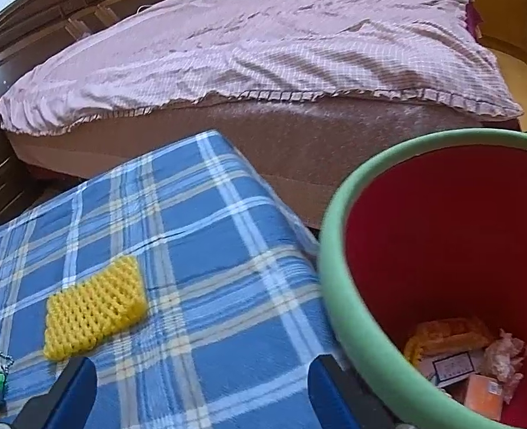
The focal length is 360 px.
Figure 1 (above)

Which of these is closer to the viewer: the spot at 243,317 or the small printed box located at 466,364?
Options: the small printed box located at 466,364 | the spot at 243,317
the spot at 243,317
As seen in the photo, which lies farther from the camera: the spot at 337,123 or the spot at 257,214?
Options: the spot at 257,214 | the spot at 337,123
the spot at 337,123
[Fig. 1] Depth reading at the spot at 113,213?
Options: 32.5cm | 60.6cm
32.5cm
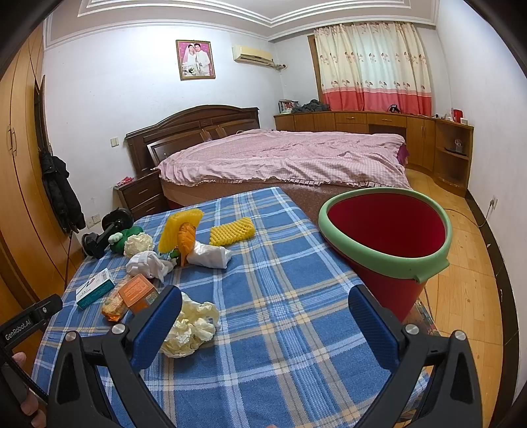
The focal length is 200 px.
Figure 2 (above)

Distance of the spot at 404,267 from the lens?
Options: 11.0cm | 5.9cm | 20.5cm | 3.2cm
20.5cm
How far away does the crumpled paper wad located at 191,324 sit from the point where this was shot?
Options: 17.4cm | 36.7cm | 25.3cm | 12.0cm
17.4cm
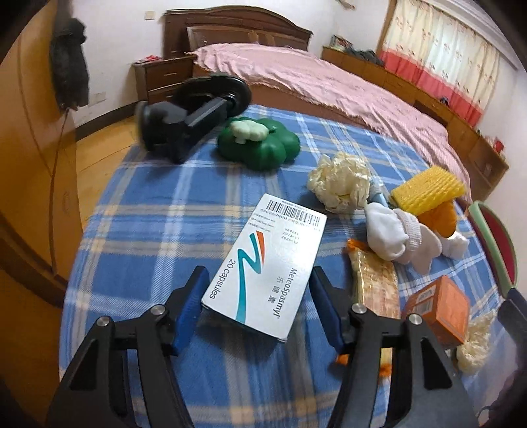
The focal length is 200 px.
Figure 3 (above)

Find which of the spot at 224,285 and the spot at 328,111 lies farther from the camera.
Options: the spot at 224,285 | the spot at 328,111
the spot at 328,111
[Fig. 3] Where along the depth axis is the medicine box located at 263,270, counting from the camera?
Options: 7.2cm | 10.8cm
10.8cm
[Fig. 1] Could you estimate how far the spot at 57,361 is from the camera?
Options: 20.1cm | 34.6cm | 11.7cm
20.1cm
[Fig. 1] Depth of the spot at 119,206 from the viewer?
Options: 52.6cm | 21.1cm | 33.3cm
33.3cm
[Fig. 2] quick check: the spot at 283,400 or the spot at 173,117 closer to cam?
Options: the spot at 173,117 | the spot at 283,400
the spot at 283,400
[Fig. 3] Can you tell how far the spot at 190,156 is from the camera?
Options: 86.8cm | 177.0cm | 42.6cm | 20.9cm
20.9cm
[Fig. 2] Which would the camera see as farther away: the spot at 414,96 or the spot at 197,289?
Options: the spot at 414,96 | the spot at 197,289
the spot at 414,96
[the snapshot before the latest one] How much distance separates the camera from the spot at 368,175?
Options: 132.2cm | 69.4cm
69.4cm
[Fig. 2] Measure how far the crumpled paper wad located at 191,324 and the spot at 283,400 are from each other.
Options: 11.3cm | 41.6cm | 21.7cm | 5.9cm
11.3cm
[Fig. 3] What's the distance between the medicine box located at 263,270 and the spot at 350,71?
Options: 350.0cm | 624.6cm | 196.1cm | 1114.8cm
350.0cm
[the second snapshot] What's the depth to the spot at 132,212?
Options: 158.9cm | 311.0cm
158.9cm
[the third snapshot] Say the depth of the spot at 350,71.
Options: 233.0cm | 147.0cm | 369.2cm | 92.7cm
233.0cm
